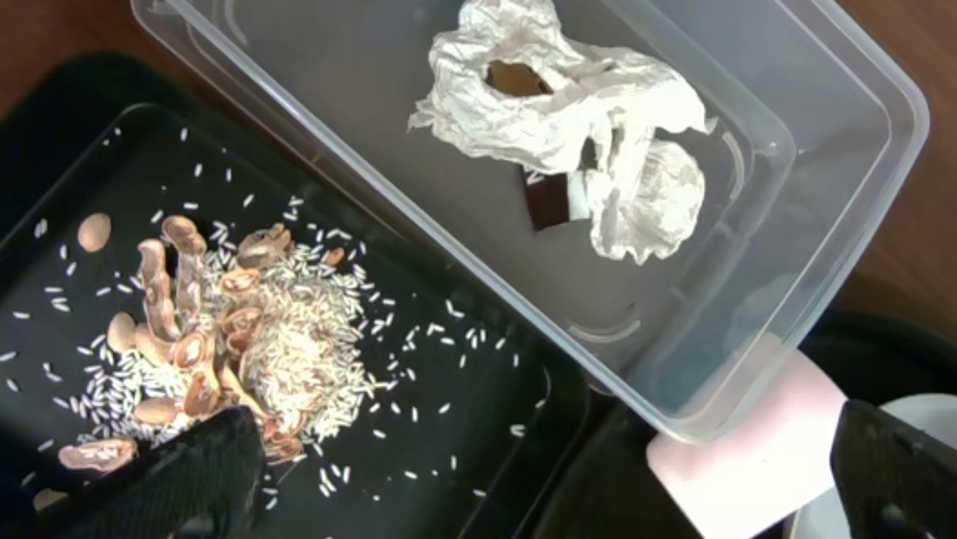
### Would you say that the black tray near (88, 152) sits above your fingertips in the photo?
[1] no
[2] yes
2

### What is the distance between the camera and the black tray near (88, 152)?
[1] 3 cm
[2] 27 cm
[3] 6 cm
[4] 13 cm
2

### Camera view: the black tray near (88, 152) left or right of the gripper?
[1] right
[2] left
2

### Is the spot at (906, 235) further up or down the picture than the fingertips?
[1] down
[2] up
2

